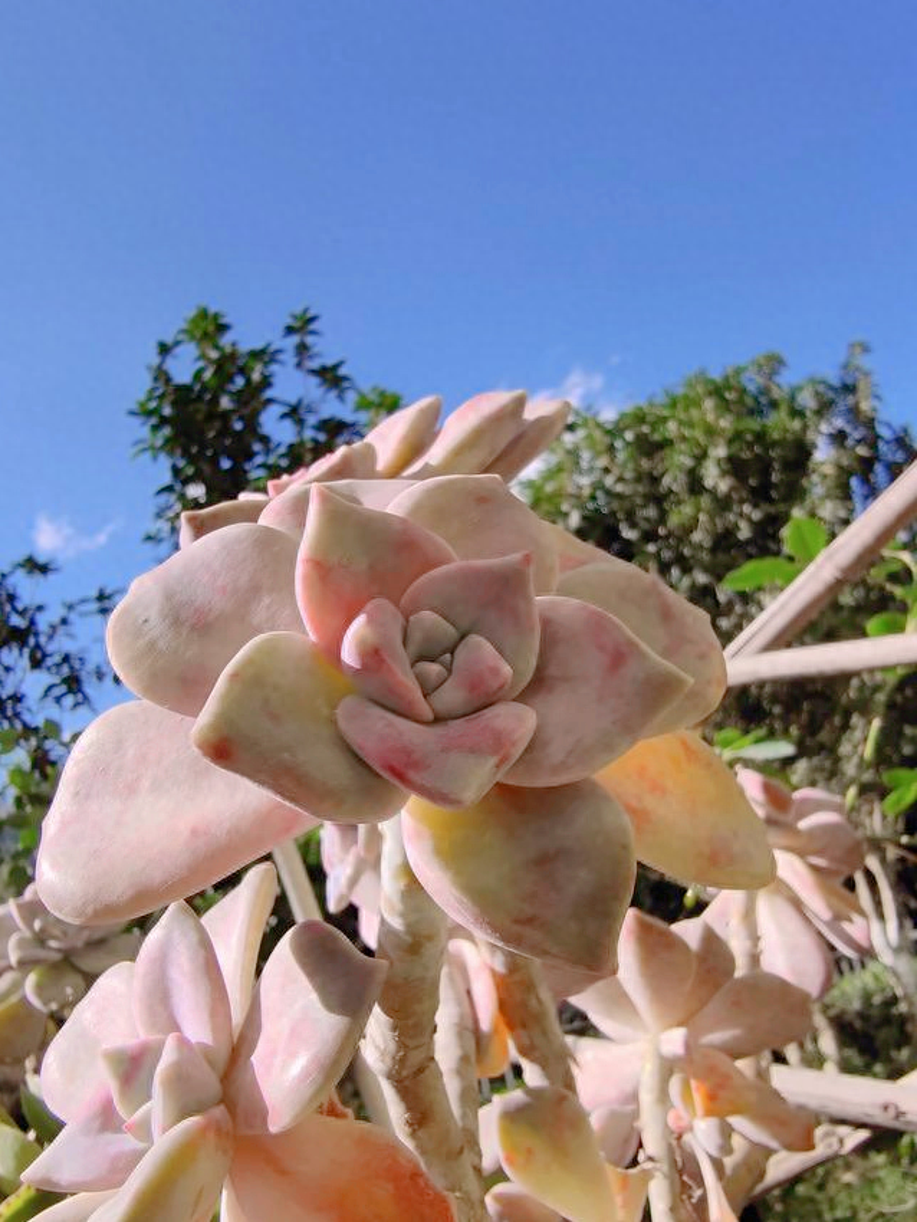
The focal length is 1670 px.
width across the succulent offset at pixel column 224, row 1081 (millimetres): 57
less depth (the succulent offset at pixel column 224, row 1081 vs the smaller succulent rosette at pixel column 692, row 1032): succulent offset
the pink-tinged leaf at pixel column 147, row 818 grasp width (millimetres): 28
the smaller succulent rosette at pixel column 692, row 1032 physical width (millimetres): 58
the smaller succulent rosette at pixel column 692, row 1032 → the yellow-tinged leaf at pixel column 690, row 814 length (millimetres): 155
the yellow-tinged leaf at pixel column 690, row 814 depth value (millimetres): 254
